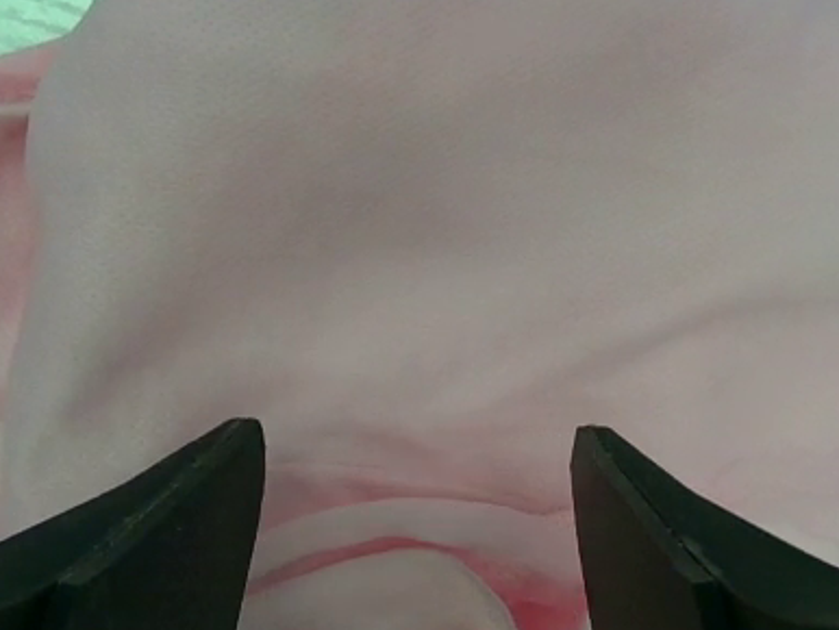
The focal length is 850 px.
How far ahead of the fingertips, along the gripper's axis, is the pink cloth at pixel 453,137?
6.8 centimetres
